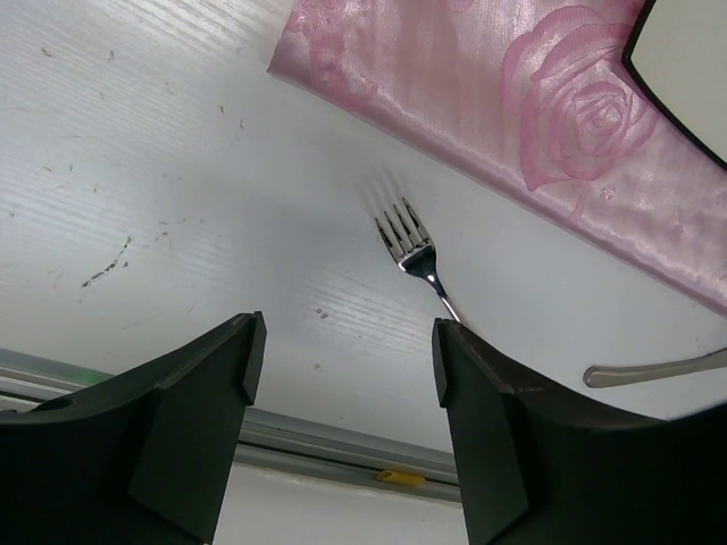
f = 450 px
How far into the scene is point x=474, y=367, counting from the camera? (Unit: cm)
Close to 10.2 cm.

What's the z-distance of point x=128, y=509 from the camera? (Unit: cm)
Roughly 7.3 cm.

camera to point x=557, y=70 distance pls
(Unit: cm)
About 24.1 cm.

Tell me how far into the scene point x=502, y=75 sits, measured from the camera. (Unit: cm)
That's 23.5 cm.

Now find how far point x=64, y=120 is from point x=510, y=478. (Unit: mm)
roughly 237 mm

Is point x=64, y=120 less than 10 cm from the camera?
No.

